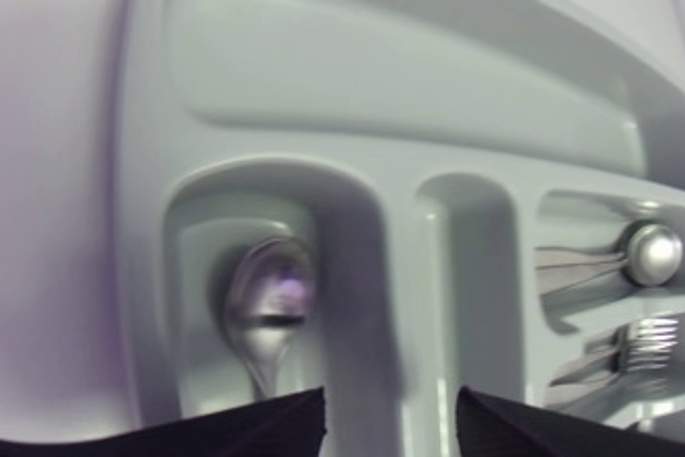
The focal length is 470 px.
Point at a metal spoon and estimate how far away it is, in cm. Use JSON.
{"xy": [272, 291], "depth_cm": 13.2}
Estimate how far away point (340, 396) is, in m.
0.145
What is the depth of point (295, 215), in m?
0.142
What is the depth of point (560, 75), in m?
0.243
